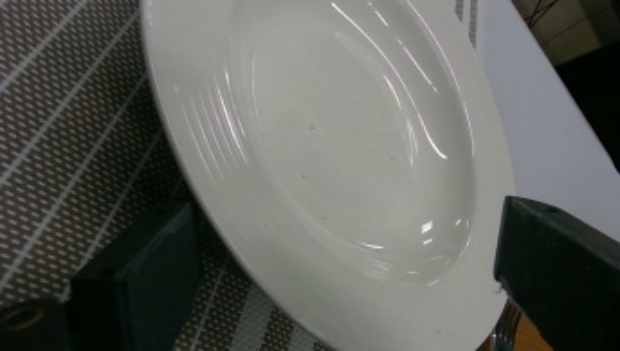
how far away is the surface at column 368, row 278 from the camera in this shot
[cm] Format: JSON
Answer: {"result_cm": 14.0}
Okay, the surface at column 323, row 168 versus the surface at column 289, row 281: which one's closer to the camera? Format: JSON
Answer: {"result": "surface at column 289, row 281"}
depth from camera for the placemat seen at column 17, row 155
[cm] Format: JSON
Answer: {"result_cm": 9.6}
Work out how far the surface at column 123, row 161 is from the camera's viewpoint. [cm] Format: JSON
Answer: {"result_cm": 11.3}
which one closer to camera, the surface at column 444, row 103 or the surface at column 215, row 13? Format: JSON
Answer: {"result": "surface at column 215, row 13"}
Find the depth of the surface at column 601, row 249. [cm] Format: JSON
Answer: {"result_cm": 6.8}
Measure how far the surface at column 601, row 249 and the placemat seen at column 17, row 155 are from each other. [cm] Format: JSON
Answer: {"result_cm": 12.8}
